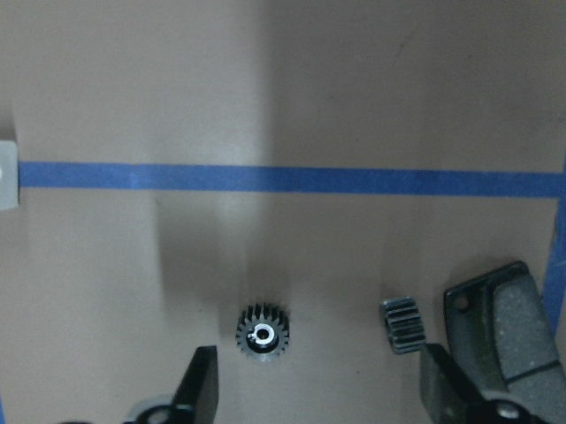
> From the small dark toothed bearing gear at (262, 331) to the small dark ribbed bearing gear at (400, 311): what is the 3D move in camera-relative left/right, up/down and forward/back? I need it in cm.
5.7 cm right; 0.8 cm up; 0.1 cm forward
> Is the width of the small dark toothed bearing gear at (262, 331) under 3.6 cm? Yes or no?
yes
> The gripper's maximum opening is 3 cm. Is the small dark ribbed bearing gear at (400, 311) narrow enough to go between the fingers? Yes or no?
yes
